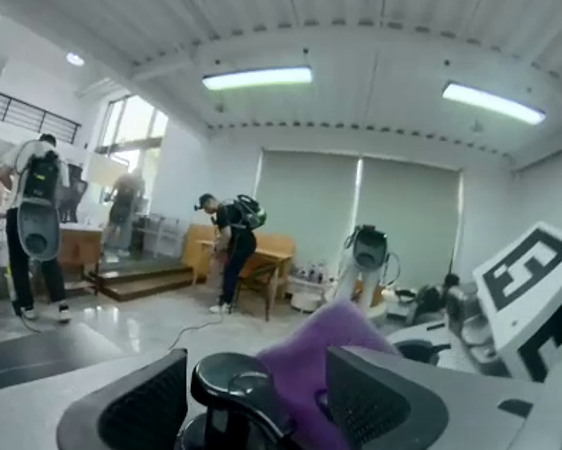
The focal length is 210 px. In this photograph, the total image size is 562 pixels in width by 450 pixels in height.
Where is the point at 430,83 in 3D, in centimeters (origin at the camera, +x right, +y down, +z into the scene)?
(173.3, -163.4, 203.2)

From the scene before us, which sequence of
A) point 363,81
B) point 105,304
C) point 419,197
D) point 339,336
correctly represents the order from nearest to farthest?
1. point 339,336
2. point 105,304
3. point 363,81
4. point 419,197

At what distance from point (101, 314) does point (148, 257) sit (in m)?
1.924

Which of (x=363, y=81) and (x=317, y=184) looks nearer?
(x=363, y=81)

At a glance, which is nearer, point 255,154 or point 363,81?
point 363,81

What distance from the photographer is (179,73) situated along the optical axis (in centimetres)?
244.3

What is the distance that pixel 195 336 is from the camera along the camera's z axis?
1664 mm

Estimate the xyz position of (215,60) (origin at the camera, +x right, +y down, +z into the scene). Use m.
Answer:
(-0.722, -1.978, 2.179)

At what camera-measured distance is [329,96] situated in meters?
2.766

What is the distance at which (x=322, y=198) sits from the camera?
3.717 metres

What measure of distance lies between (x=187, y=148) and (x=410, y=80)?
157.67 inches

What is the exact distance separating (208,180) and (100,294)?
2758 millimetres

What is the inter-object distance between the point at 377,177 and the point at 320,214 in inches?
45.98

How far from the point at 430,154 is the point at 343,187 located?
160.6 centimetres

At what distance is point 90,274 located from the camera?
77.84 inches

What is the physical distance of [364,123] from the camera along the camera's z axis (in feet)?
10.791

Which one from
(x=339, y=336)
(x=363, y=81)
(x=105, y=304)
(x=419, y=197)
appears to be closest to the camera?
(x=339, y=336)

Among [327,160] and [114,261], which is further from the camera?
[327,160]

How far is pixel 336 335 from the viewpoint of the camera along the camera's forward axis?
15.0cm

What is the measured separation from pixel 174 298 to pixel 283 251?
186.7cm

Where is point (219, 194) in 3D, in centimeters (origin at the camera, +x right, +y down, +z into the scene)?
(-113.7, -58.7, 392.7)

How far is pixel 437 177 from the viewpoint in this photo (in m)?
3.335

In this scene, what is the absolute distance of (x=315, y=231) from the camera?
145.08 inches
